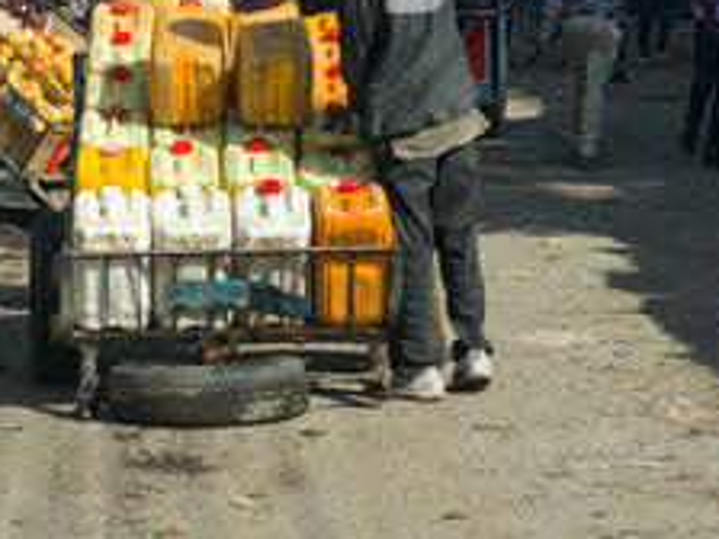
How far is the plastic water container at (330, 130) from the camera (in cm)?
835.9
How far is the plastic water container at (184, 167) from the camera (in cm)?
814.1
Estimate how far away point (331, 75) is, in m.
8.727
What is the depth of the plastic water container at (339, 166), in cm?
832.0
